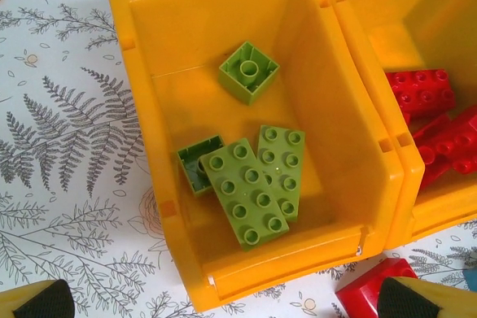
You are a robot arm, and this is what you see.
You're trying to reach the red lego at pixel (358, 297). Move left or right?
(a) right
(b) left
-> (a) right
How far left or right should I steer the arm to line up with the glossy orange-yellow open-top bin at pixel (179, 28)?
(a) right 28 mm
(b) left 28 mm
-> (b) left 28 mm
Estimate how far the lime brick at pixel (234, 169) sits to the left or right of the gripper tips.
-> Right 7 mm.
My hand camera: how far up or down to the red lego at pixel (358, 297) from my aim?
(a) up 86 mm
(b) down 86 mm
-> (b) down 86 mm
